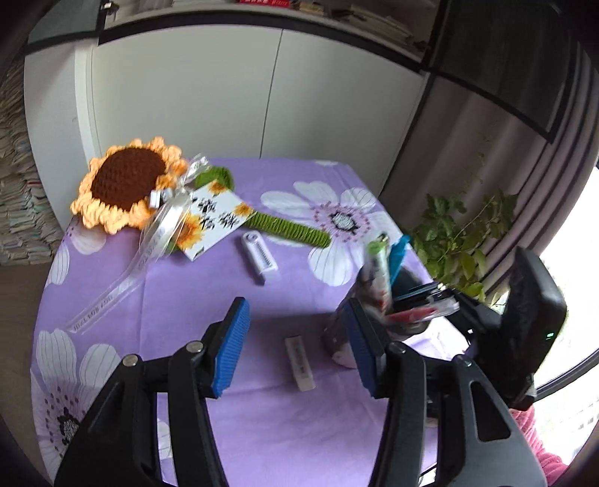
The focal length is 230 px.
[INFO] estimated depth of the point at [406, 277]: 18.4 cm
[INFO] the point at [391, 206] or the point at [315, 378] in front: the point at [315, 378]
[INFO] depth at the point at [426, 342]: 24.4 cm
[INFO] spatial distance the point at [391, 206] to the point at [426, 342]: 82.8 cm
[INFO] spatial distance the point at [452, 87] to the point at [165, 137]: 96.4 cm
